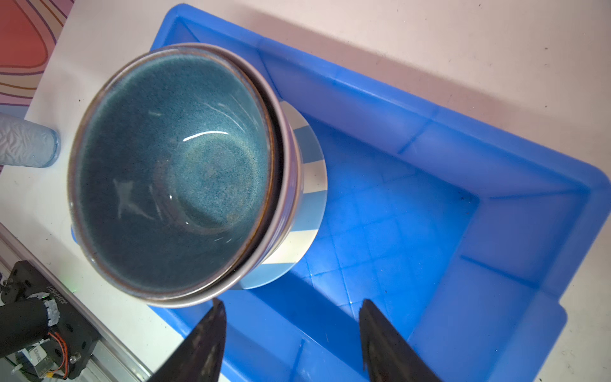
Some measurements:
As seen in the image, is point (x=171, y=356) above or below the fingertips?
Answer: Point (x=171, y=356) appears below the fingertips in the image.
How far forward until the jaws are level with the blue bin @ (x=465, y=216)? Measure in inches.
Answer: Approximately 4.7 in.
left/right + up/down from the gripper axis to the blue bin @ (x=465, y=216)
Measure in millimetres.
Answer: It's 178 mm right and 34 mm down.
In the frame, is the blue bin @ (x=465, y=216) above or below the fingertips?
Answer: In the frame, the blue bin @ (x=465, y=216) is above the fingertips.
